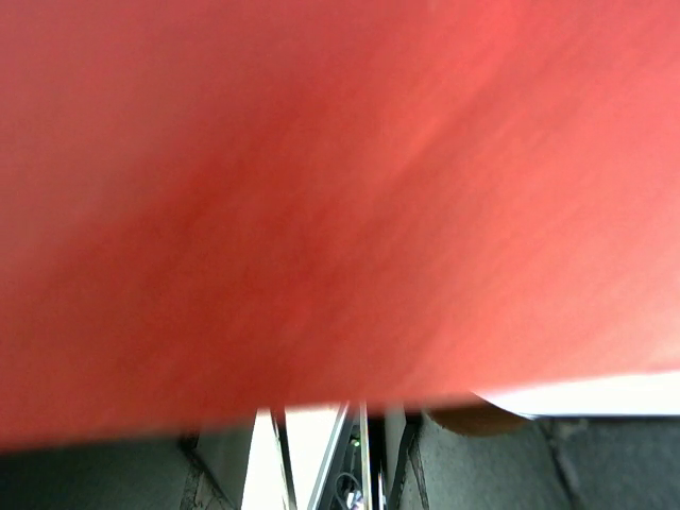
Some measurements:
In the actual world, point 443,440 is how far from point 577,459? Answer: ~1.2 inches
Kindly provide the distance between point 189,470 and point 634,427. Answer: ~2.6 inches
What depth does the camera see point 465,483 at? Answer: ~2.1 inches
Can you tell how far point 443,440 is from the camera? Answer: ~2.4 inches
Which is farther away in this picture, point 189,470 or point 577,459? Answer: point 189,470
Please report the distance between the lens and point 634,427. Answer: ~1.4 inches
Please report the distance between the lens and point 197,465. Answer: ~2.9 inches
